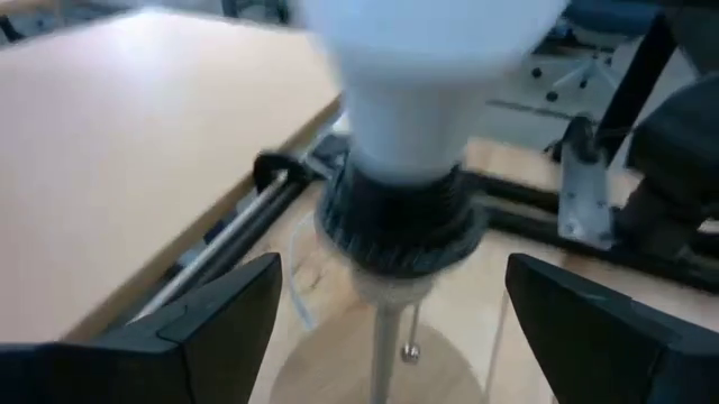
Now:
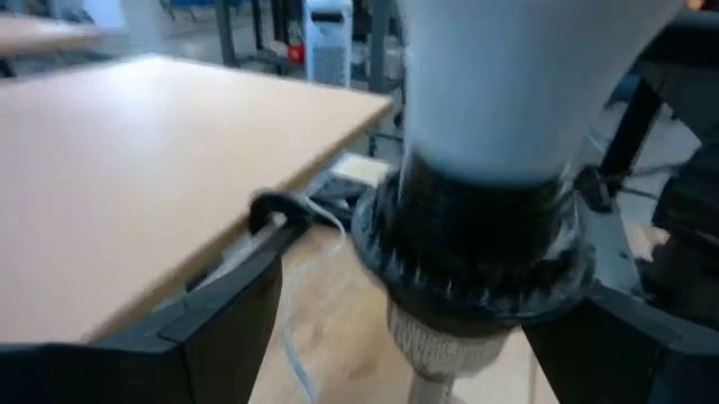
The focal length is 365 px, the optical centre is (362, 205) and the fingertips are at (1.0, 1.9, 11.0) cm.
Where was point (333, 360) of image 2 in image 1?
[331, 298]
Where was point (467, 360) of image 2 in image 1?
[407, 296]
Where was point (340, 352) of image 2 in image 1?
[338, 291]
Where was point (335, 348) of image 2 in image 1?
[333, 288]
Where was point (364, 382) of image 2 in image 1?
[356, 314]
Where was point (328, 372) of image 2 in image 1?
[327, 308]
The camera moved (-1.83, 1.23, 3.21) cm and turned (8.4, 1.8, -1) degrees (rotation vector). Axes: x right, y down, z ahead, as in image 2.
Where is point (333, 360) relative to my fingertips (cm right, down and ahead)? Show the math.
Same point in image 1: (331, 298)
Lens distortion: small
Without the rotation = (331, 298) rotated by (-8.4, -1.8, 1) degrees = (315, 357)
Disparity in x = 315 - 333 = -18 px
Pixels from centre = 315 - 362 = -47 px
Depth = (focal length * move right - pixels from centre * move ahead) / disparity = (365 * (-1.83) - (-47) * 3.21) / (-18) = (-667.95 - (-150.87)) / (-18) = -517.08 / (-18) = 28.7 cm
Right of the camera = (x - centre x) * depth / focal length = (333 - 362) * 28.7 / 365 = -2.3 cm
Down from the camera = (y - centre y) * depth / focal length = (360 - 205) * 28.7 / 365 = 12.2 cm
Offset = (right, down, depth) - fingertips = (-2.3, 12.2, 28.7) - (1.0, 1.9, 11.0) = (-3.3, 10.3, 17.7) cm
Between the fingers? no
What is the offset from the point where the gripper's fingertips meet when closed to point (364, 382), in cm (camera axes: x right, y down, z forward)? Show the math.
Same point in image 1: (356, 314)
Lens distortion: small
Without the rotation = (356, 314) rotated by (-8.4, -1.8, 1) degrees = (341, 375)
Disparity in x = 341 - 364 = -23 px
Pixels from centre = 341 - 362 = -21 px
Depth = (focal length * move right - pixels from centre * move ahead) / disparity = (365 * (-1.83) - (-21) * 3.21) / (-23) = (-667.95 - (-67.41)) / (-23) = -600.54 / (-23) = 26.1 cm
Right of the camera = (x - centre x) * depth / focal length = (364 - 362) * 26.1 / 365 = 0.1 cm
Down from the camera = (y - centre y) * depth / focal length = (382 - 205) * 26.1 / 365 = 12.7 cm
Offset = (right, down, depth) - fingertips = (0.1, 12.7, 26.1) - (1.0, 1.9, 11.0) = (-0.9, 10.8, 15.1) cm
Between the fingers? no
